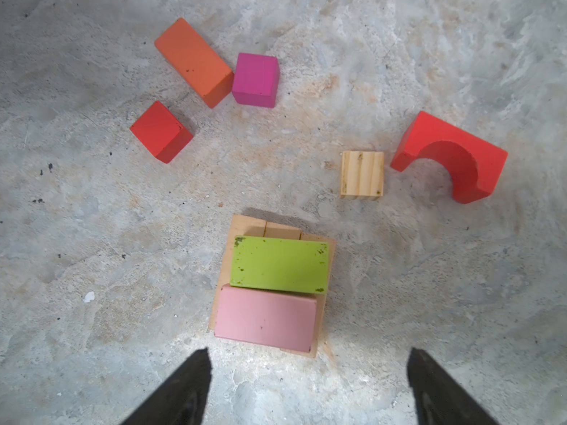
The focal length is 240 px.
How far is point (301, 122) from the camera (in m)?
0.190
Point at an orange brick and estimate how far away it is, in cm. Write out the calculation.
Location: (195, 61)
Edge pixels: (181, 76), (212, 48)
Size in the image = √((212 − 181)² + (76 − 48)²) = 42 px
Actual size ≈ 3.0 cm
Depth = focal length × actual size ÷ size in the image = 240 × 3.0 ÷ 42 = 17.1 cm
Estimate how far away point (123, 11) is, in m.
0.206
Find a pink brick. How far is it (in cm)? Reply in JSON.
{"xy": [264, 317], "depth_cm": 14.8}
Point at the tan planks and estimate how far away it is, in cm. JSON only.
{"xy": [245, 225], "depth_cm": 17.0}
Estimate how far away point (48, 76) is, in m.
0.203
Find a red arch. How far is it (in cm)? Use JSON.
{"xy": [451, 157], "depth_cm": 16.8}
